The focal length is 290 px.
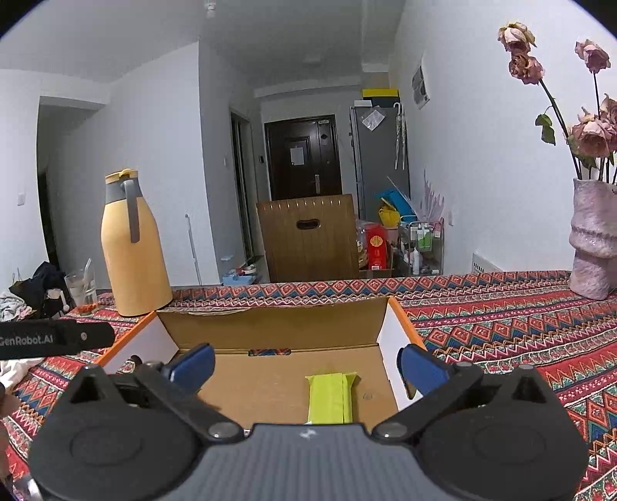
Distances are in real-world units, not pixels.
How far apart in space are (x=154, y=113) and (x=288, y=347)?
10.093ft

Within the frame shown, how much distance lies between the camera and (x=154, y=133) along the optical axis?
2368 mm

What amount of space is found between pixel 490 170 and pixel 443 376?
4.279ft

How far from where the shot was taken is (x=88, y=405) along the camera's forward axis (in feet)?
0.17

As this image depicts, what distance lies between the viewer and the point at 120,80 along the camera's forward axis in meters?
2.17

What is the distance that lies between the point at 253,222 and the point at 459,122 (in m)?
3.12

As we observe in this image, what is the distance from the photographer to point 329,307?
34.8cm

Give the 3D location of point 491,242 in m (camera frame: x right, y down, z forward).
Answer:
(0.828, -0.164, 1.109)

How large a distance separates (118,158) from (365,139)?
270.1 cm

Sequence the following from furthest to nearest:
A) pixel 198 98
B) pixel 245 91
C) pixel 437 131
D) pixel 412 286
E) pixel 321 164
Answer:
pixel 321 164 → pixel 245 91 → pixel 198 98 → pixel 437 131 → pixel 412 286

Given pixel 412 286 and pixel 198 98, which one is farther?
pixel 198 98

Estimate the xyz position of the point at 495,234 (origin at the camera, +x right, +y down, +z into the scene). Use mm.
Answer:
(819, -191, 1062)

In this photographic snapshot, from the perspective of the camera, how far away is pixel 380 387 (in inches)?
11.26

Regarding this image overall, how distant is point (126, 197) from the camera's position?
444 millimetres

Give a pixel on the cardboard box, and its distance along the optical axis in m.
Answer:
(278, 328), 0.361 m

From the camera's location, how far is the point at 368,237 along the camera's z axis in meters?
1.75

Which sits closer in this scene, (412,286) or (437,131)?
(412,286)

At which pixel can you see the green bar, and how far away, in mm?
[330,397], 252 mm

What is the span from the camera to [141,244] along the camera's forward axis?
0.51 m
